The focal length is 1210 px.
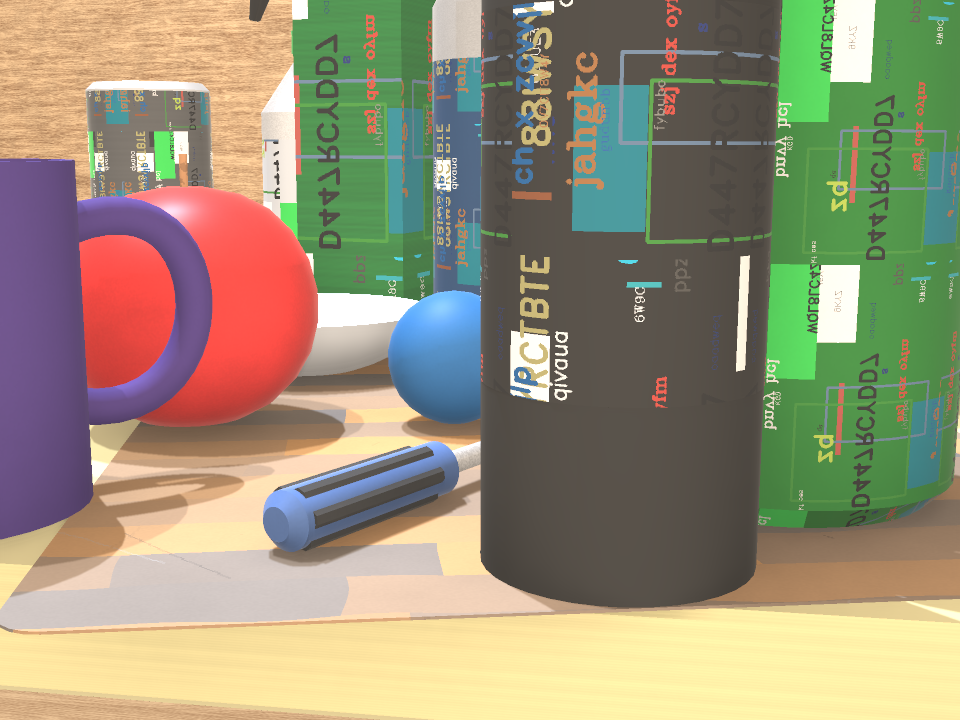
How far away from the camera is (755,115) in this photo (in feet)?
0.752

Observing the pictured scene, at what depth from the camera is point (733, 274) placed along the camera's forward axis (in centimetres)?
23.1

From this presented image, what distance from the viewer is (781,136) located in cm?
26.6

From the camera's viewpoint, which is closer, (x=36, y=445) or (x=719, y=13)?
(x=719, y=13)

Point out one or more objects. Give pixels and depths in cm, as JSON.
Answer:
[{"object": "mug", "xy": [55, 337], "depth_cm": 28.4}]

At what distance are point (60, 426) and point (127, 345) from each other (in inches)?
2.52

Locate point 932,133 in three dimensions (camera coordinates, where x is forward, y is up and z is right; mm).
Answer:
(270, 51, 101)

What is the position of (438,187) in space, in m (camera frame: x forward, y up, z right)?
(0.447, 0.064, -0.015)

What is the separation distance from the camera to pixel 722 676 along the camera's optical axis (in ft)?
0.783

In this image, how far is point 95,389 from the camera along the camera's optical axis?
0.319m

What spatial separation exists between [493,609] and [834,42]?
0.141 metres

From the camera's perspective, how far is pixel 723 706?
24.0cm

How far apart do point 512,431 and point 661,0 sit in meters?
0.087

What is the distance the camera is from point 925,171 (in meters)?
0.271

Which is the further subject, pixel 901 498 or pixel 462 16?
pixel 462 16

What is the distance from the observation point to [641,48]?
0.715ft

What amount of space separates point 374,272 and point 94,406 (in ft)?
0.965
